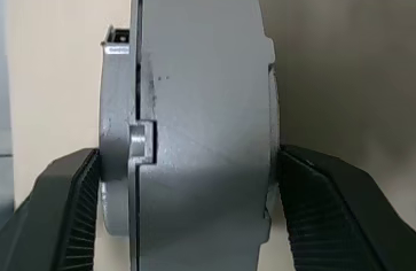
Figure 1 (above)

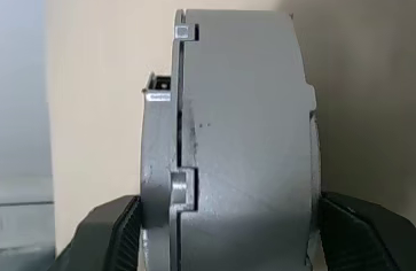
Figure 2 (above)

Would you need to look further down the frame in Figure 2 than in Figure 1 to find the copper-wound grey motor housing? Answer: yes
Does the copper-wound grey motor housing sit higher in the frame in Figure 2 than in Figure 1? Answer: no
